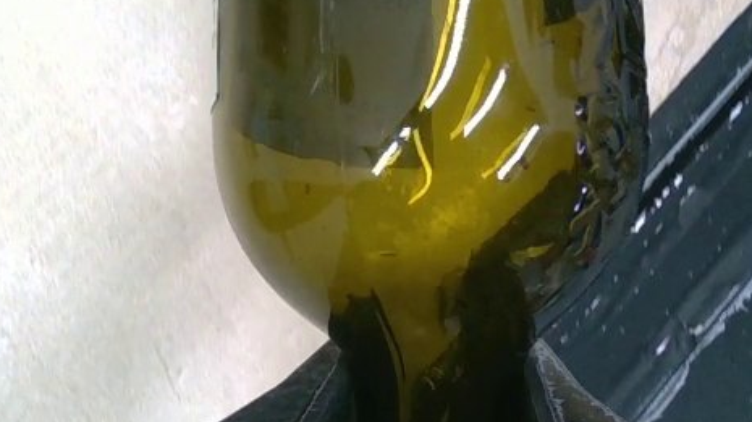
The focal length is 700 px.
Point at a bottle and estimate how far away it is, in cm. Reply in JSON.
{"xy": [429, 109], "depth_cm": 9.3}
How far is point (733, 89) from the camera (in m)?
0.311
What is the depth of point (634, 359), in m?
0.296
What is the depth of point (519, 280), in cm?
10.4
